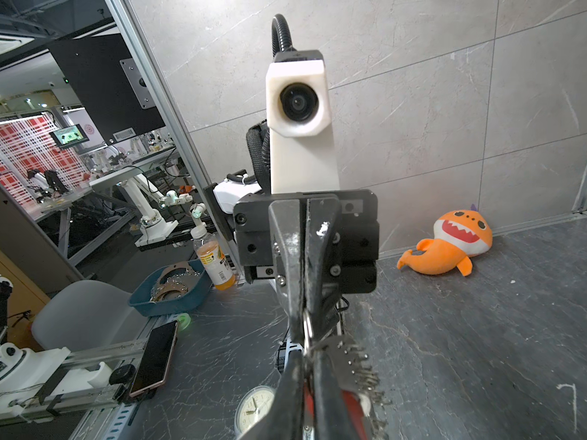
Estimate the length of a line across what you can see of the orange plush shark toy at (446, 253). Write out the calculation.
Real span ≈ 18.6 cm
Opposite edges: (425, 274), (483, 218)
Span in pixels = √((483 - 425)² + (274 - 218)²) = 81 px
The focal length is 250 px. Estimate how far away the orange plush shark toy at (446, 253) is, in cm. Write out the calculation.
Depth = focal length · real span / span in pixels = 250 · 18.6 / 81 = 57.4 cm
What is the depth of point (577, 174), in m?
0.669
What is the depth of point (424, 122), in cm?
61.3
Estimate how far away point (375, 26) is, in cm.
52.4
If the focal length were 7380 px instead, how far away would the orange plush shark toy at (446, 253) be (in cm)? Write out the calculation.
Depth = focal length · real span / span in pixels = 7380 · 18.6 / 81 = 1694.7 cm
